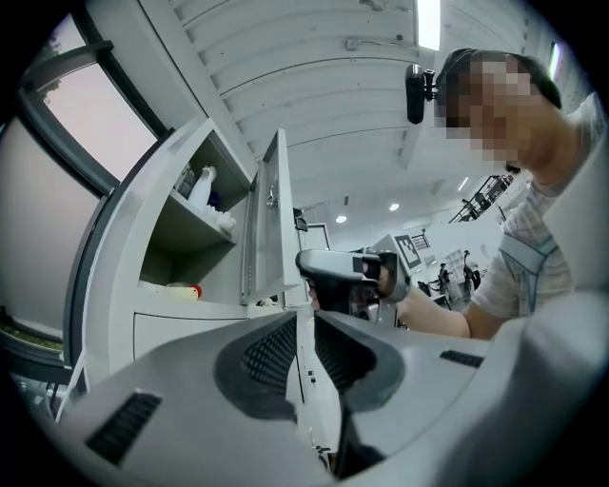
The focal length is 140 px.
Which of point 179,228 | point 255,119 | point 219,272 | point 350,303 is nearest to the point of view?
point 350,303

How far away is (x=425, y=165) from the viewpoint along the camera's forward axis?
4.690 feet

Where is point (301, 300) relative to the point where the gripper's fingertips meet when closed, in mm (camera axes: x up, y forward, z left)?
(-193, 496, 27)

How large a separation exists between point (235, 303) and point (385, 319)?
33.6 centimetres

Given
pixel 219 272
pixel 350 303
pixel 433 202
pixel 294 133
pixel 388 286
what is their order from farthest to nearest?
pixel 433 202
pixel 294 133
pixel 219 272
pixel 350 303
pixel 388 286

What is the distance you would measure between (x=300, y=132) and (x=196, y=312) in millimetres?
1622

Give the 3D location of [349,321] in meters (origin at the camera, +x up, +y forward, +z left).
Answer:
(-0.051, 0.087, -0.029)

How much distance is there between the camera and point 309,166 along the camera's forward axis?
1.615 meters

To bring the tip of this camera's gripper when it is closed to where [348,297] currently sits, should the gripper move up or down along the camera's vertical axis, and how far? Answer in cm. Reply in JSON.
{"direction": "down", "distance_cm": 2.3}

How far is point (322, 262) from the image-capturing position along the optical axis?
164 millimetres

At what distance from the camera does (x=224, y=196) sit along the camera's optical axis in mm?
532

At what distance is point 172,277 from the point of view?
451 millimetres

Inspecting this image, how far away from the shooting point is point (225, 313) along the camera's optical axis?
0.252m

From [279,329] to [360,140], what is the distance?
1.850 meters

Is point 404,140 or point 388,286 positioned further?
point 404,140

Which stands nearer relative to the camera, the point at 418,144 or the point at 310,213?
the point at 418,144

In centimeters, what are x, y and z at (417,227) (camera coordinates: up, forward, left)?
(78.1, 596.6, -542.0)

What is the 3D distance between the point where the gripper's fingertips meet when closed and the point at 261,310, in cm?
33.8

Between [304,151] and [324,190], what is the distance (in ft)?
1.755

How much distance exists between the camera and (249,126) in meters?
1.101

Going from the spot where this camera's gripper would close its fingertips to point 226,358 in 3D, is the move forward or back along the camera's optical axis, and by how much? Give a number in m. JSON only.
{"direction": "back", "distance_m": 0.060}

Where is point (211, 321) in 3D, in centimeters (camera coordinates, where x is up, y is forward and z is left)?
(-13.8, 21.3, 16.8)

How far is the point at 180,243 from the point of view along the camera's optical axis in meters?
0.379

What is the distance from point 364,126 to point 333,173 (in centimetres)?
67.2

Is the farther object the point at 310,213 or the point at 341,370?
the point at 310,213

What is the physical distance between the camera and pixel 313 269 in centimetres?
16.2

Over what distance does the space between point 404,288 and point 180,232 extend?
0.508 metres
